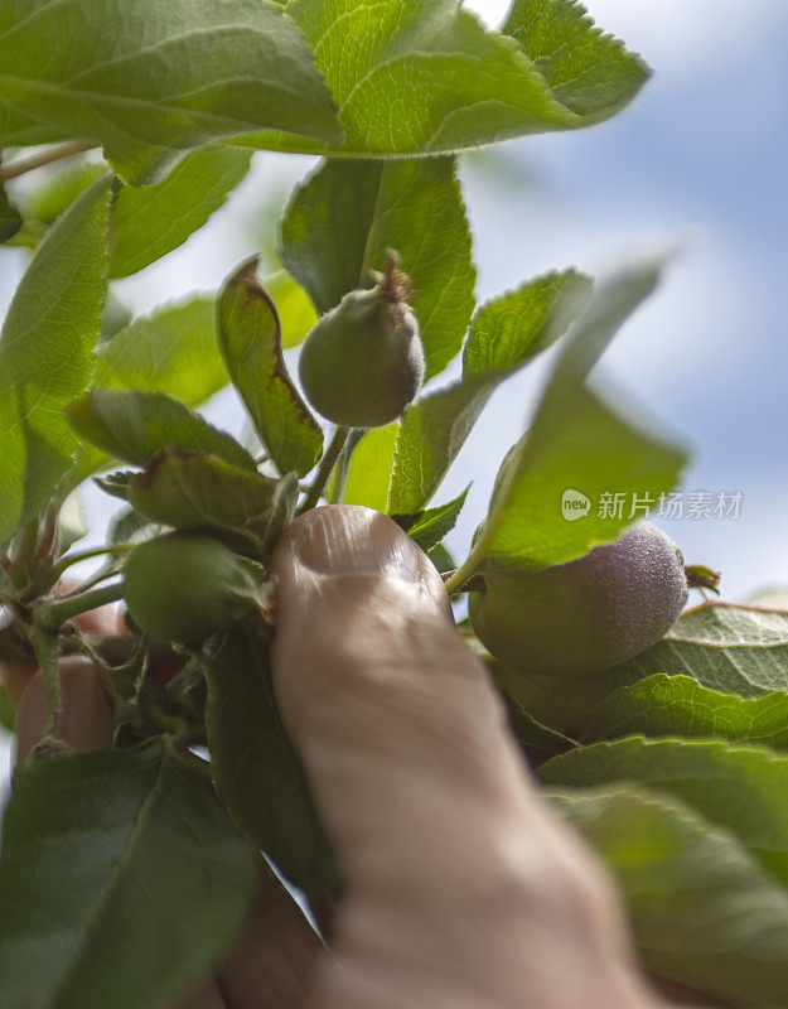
Range to the fruit stem located at (51, 675)?
1. 16.7 in
2. 65.0 in
3. 8.4 in
4. 32.9 in
3.
Range to the green leaf located at (579, 450)?
1. 13.1 in
2. 6.9 in
2.
Range to the unripe fruit located at (583, 606)?
1. 8.2 in
2. 17.7 in
3. 12.0 in
4. 26.1 in
1.
Range to the spot at (191, 114)?
1. 7.7 in
2. 4.1 in
1.
Range to the spot at (278, 801)?
1. 1.9 in
2. 3.9 in
3. 7.8 in
4. 1.0 in
3.
Range to the spot at (324, 246)?
1. 12.8 in
2. 8.9 in
2.
Estimate the distance from the camera to the spot at (731, 762).
1. 19.9 in
2. 12.4 in
3. 7.7 in
3.
